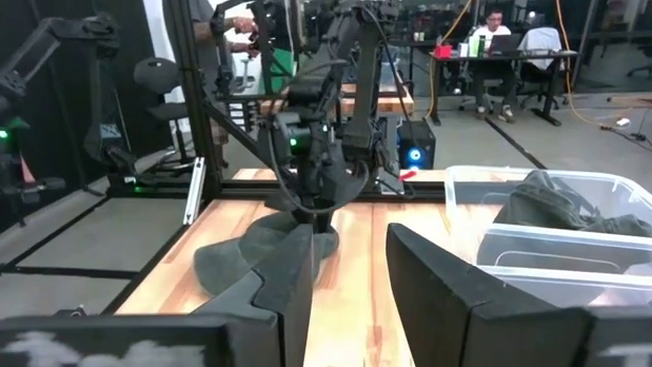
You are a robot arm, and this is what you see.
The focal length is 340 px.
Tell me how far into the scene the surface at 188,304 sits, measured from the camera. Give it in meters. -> about 0.502 m
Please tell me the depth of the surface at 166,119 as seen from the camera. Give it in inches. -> about 110.0 in
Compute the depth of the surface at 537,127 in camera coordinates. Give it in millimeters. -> about 4089 mm
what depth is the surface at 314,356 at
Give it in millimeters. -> about 413 mm
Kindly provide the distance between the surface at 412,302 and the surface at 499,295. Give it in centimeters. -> about 2.5 cm
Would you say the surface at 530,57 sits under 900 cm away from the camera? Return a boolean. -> true
